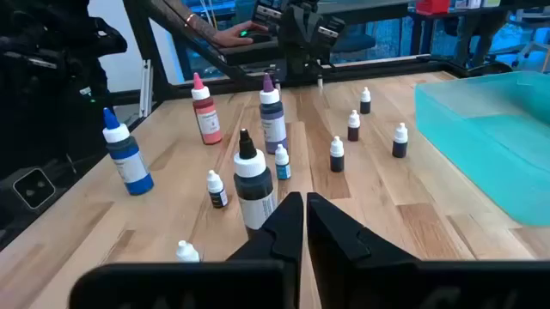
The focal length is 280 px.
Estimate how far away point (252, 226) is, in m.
0.26
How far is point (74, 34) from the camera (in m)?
0.76
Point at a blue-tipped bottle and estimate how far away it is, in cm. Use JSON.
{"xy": [123, 148], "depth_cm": 34.6}
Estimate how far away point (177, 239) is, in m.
0.29
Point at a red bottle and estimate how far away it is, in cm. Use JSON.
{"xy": [203, 101], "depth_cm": 44.6}
